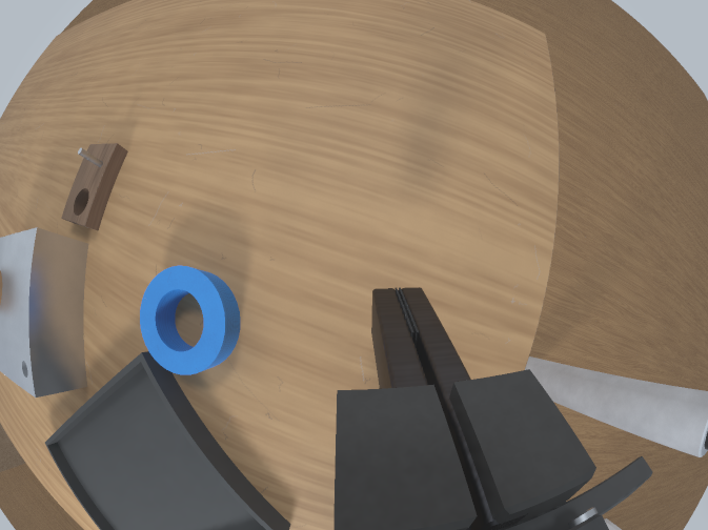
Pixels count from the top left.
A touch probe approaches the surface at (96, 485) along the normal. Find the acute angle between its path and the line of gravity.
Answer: 0 degrees
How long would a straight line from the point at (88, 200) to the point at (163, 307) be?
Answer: 11.5 centimetres
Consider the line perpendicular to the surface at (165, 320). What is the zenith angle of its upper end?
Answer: 90 degrees
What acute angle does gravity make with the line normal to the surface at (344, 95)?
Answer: 0 degrees
